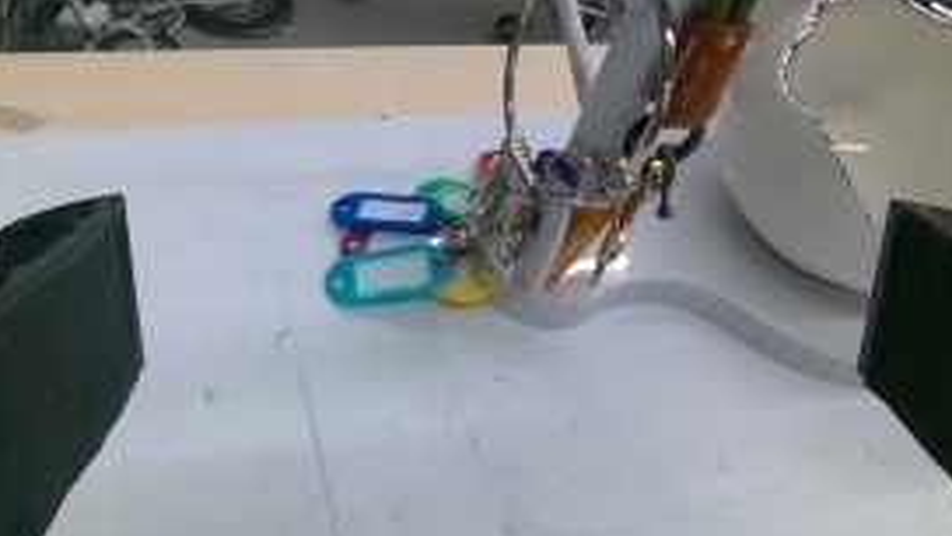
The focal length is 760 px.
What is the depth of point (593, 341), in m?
0.305
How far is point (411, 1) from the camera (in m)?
1.615
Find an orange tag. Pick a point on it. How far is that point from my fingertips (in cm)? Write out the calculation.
Where the fingertips would meet: at (488, 235), depth: about 11.4 cm
Orange tag: at (715, 40), depth: about 21.8 cm
Ahead = object depth - fingertip depth = 21.8 - 11.4 = 10.4 cm
Right of the fingertips: about 7.4 cm
Down from the fingertips: about -4.9 cm
Straight-line distance = sqrt(ahead^2 + right^2 + down^2) = sqrt(10.4^2 + 7.4^2 + (-4.9)^2) = 13.7 cm
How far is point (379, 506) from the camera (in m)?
0.244
